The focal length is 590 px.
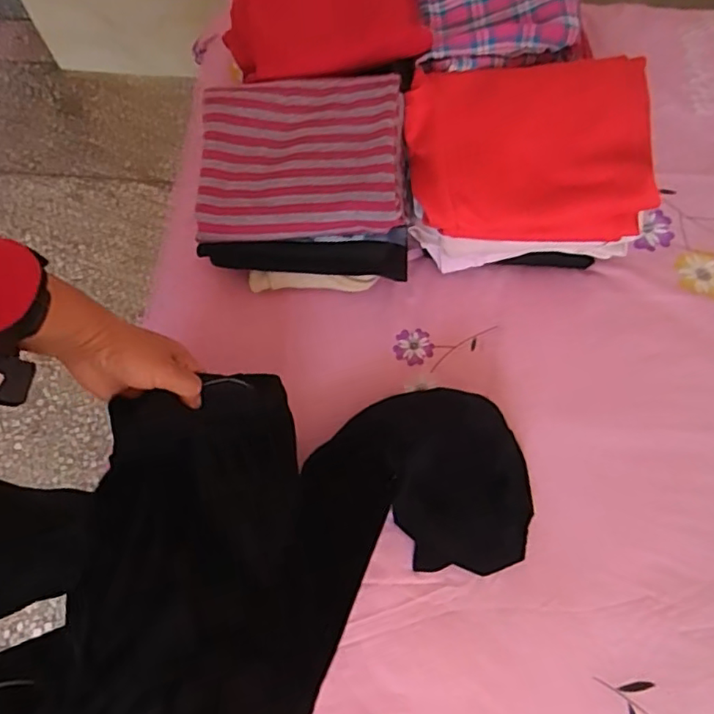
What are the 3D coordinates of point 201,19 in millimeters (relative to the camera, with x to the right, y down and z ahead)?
(-330, -716, 1232)

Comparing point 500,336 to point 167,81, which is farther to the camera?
point 167,81

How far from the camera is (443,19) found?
67.3 cm

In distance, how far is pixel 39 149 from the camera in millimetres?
1382

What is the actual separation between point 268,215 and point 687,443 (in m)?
0.50

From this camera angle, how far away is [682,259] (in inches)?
27.10

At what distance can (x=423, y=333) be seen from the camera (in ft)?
2.23

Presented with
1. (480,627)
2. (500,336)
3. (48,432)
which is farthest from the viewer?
(48,432)

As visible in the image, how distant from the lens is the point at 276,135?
603 millimetres

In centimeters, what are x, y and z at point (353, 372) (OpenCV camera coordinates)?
(-0.4, 1.8, 66.6)

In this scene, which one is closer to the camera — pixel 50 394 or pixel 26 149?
pixel 50 394

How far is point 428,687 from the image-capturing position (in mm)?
570

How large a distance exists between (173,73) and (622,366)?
1246mm

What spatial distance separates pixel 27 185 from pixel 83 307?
1.11 m

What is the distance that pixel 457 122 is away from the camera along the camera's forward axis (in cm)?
60.2

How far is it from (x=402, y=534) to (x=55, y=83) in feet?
4.54

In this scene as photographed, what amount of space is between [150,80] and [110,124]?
145 mm

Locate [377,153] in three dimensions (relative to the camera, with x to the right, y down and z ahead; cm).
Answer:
(2.0, -20.3, 58.0)

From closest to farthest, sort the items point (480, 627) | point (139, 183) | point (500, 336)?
point (480, 627)
point (500, 336)
point (139, 183)

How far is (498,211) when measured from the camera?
1.958ft

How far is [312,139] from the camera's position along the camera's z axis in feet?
1.96

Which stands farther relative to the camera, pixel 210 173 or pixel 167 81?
pixel 167 81

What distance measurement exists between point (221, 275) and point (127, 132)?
3.002 ft
